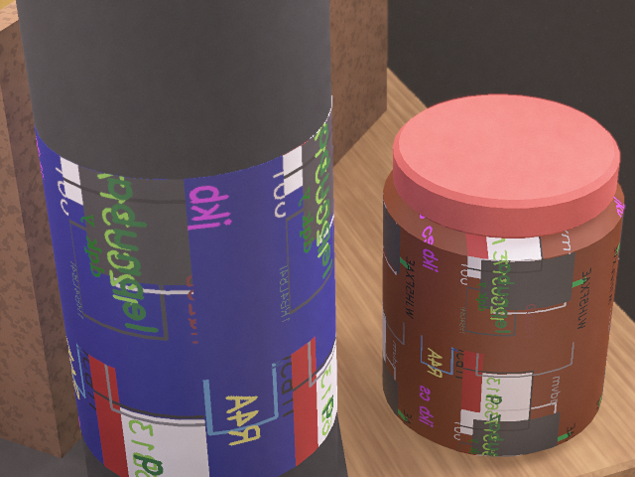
How far away does the jar near (499,272) sit from the point where this was shot?
=> About 45.5 centimeters.
What's the 3D distance the jar near (499,272) to the spot at (60,431)?
=> About 17.3 centimeters.
From the camera's point of view, which is nearer: the spot at (583,170) or the spot at (269,241)?
=> Pretty sure it's the spot at (269,241).
Say the depth of the spot at (323,326).
=> About 43.2 centimeters.
